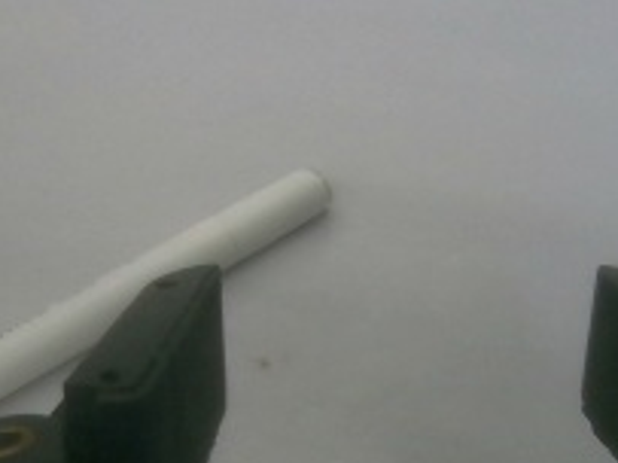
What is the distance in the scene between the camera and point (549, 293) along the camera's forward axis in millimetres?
165

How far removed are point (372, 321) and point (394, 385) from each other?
1.8 cm

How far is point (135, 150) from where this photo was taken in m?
0.201

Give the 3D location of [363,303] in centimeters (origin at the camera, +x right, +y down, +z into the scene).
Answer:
(1.4, 1.8, 16.6)

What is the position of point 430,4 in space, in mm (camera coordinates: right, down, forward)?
(44, -80, 237)

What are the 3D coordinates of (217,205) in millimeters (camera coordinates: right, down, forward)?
(-25, -7, 187)

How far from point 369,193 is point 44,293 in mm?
90

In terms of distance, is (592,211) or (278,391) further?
(592,211)

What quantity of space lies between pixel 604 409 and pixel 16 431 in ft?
0.247

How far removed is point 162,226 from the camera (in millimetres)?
184

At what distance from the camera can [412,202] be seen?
0.184 meters

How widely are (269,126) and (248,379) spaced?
0.083m

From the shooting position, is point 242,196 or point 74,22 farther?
point 74,22

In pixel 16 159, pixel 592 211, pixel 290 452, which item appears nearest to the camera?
pixel 290 452

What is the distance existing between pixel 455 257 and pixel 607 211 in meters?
0.046

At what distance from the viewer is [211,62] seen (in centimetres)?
22.3

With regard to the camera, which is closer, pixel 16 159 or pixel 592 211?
pixel 592 211

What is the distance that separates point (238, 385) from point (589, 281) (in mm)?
92

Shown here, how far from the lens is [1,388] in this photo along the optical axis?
15.7 cm

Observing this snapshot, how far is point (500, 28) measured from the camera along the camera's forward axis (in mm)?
228

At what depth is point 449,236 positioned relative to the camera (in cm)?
17.7

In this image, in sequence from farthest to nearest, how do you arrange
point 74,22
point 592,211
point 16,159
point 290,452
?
point 74,22, point 16,159, point 592,211, point 290,452

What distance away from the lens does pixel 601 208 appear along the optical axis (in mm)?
180
